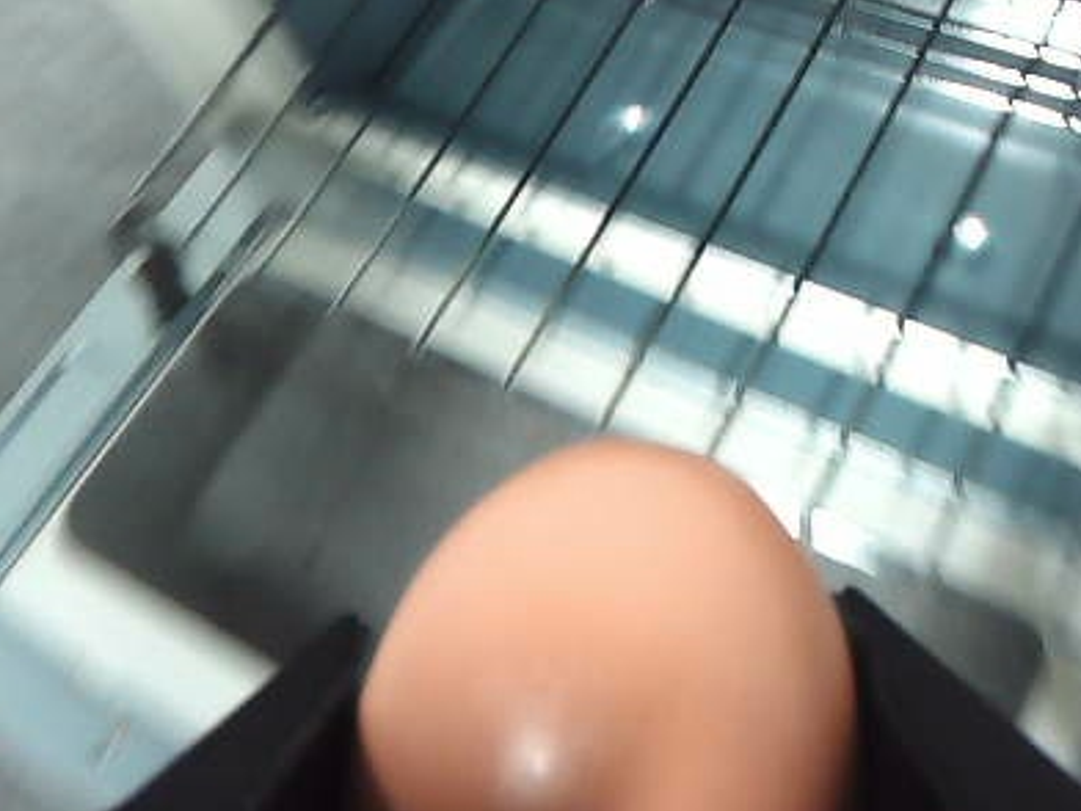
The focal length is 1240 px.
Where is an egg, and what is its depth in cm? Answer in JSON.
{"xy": [605, 713], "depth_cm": 8.5}
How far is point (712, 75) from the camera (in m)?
0.37
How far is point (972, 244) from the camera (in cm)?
32.5
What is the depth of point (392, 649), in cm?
9.7
